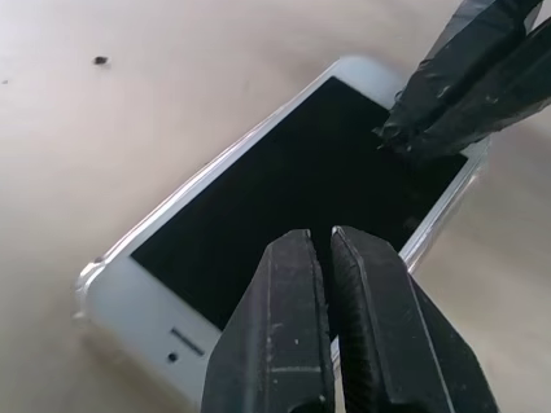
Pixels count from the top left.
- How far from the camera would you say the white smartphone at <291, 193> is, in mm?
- around 134 mm
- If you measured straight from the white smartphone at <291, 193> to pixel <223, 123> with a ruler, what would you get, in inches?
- around 1.3 in
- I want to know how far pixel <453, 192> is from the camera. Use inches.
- around 5.5 in
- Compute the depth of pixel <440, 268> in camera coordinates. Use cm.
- around 13.0 cm
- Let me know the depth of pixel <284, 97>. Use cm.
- around 15.8 cm
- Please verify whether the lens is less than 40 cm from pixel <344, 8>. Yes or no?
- yes
